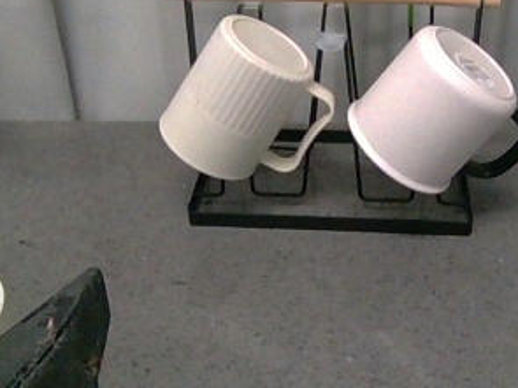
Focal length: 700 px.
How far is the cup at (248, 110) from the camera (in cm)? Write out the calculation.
Physical span ≈ 11.6 cm
Edges: (207, 175), (293, 42)
Span in pixels = √((293 - 207)² + (175 - 42)²) = 158 px
Depth = focal length × physical span / span in pixels = 700 × 11.6 / 158 = 51.4 cm
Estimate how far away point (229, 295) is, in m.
0.491
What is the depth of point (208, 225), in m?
0.560
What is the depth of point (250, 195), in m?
0.586
